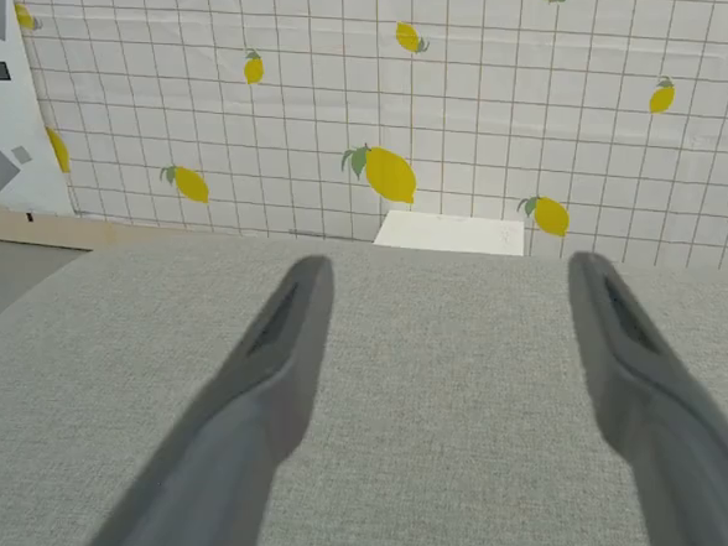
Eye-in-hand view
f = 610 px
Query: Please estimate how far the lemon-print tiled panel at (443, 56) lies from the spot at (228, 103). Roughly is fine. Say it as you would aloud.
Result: thirty-four centimetres
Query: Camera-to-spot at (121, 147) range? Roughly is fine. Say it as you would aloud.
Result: one hundred two centimetres
